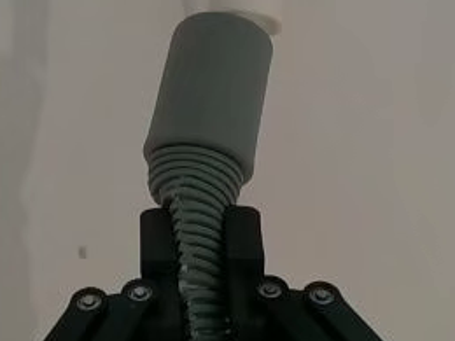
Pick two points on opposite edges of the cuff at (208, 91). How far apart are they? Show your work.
True size ≈ 2.8 cm
Endpoints: (162, 80), (264, 105)
Size in pixels = √((264 - 162)² + (105 - 80)²) = 105 px
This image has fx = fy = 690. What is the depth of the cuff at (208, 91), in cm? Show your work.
Distance = focal length · true size / size in pixels = 690 · 2.8 / 105 = 18.4 cm
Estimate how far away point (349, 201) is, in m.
0.430
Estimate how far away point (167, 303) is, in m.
0.154
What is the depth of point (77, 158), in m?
0.279
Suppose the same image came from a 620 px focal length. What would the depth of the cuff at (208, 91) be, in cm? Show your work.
Distance = focal length · true size / size in pixels = 620 · 2.8 / 105 = 16.5 cm
